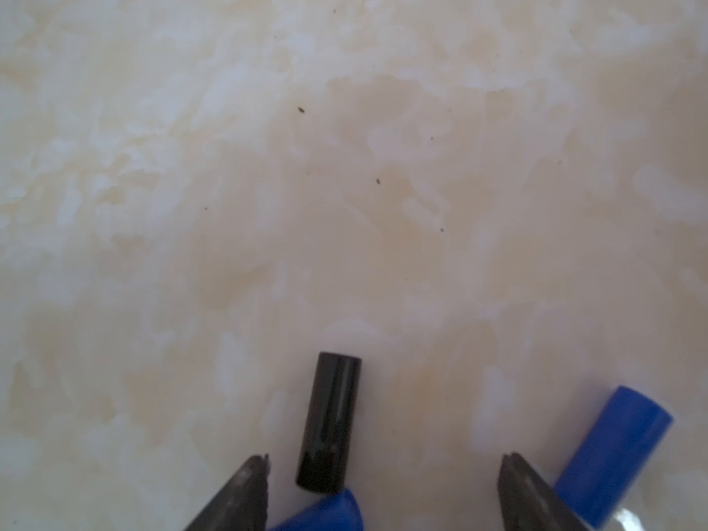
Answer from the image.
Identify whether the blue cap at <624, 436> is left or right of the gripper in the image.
right

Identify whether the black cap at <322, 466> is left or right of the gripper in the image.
left

